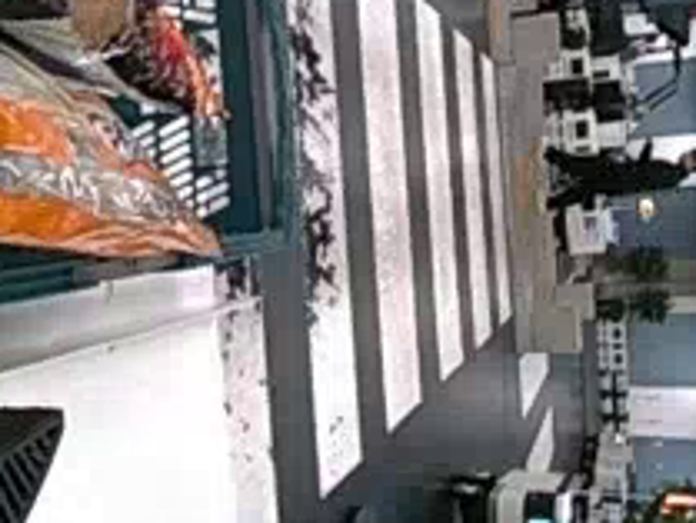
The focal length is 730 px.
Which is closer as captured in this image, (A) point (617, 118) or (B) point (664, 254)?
(A) point (617, 118)

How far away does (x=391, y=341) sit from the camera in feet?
11.273

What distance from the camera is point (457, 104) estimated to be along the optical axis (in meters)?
4.922

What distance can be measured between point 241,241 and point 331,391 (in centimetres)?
240.9

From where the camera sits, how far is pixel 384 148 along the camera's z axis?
11.303 feet

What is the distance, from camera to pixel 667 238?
553.17 inches

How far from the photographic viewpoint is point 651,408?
46.704 feet

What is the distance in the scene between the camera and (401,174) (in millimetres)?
3650

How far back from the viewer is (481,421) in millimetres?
5134

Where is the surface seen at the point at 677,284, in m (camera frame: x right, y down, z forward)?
(6.309, 0.431, 14.021)

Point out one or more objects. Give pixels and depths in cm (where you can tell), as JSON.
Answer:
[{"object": "brown-red bag", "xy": [108, 1]}, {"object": "crate", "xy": [278, 68], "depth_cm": 44.1}]

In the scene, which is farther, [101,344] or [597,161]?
[597,161]

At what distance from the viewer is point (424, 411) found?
3.892m

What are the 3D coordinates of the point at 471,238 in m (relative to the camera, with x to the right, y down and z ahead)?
(0.858, -0.170, 5.090)

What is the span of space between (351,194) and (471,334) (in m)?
2.216

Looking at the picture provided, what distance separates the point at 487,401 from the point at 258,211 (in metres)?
5.174

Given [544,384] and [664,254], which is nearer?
[544,384]

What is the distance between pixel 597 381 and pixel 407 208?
1177.3 centimetres
